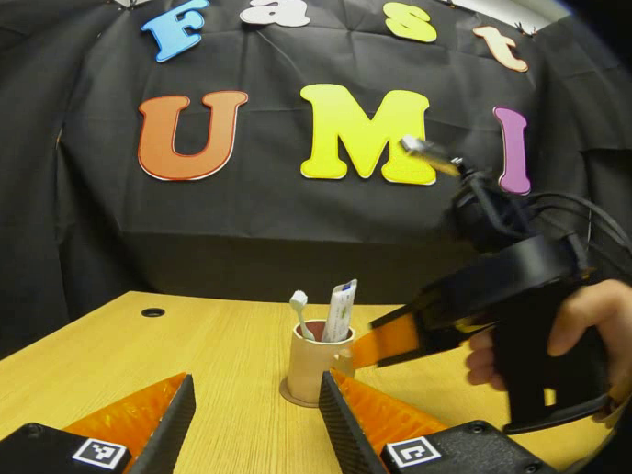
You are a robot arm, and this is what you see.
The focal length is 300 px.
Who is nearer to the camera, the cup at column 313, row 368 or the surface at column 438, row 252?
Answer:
The cup at column 313, row 368, by the look of it.
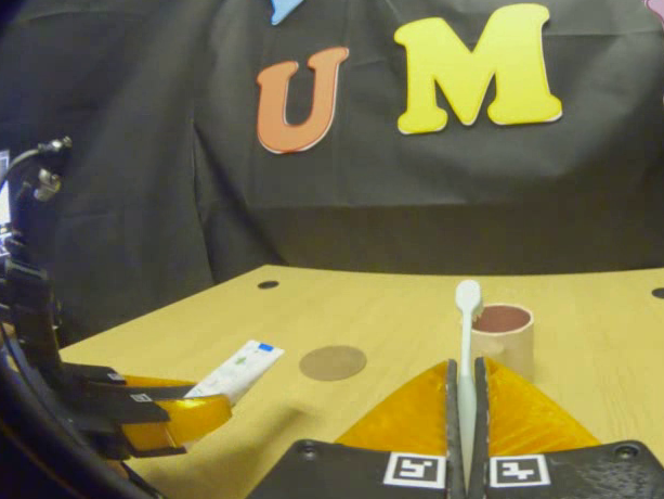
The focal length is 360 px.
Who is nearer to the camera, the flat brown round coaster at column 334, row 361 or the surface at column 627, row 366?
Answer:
The surface at column 627, row 366, by the look of it.
